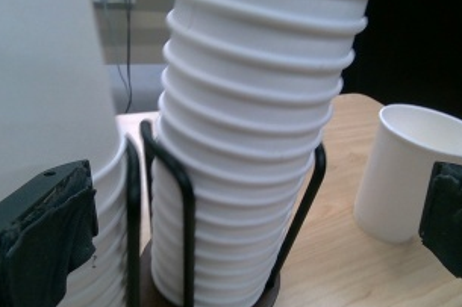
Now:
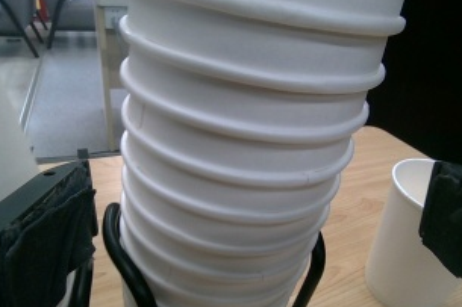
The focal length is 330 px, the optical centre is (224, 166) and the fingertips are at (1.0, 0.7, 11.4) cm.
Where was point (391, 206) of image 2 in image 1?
[377, 146]
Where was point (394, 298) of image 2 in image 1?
[379, 228]
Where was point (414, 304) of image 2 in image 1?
[396, 231]
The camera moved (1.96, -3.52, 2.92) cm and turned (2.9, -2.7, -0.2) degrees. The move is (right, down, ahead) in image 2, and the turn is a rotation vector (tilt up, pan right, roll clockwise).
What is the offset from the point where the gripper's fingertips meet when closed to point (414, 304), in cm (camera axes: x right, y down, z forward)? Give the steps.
Match in image 1: (396, 231)
Lens distortion: small
With the camera's turn undone = (396, 231) rotated by (-2.9, 2.7, 0.2) degrees = (418, 251)
Shift in y = 251 - 304 = -53 px
Pixels from centre = 251 - 166 = 85 px
Depth = (focal length × move down - pixels from centre × move ahead) / shift = (330 × (-3.52) - 85 × 2.92) / (-53) = (-1161.6 - 248.2) / (-53) = -1409.8 / (-53) = 26.6 cm
Right of the camera ≈ 15.5 cm
Down from the camera ≈ 11.3 cm
From the fingertips = (right, down, depth) - fingertips = (15.5, 11.3, 26.6) - (1.0, 0.7, 11.4) = (14.5, 10.6, 15.2) cm
Between the fingers? no
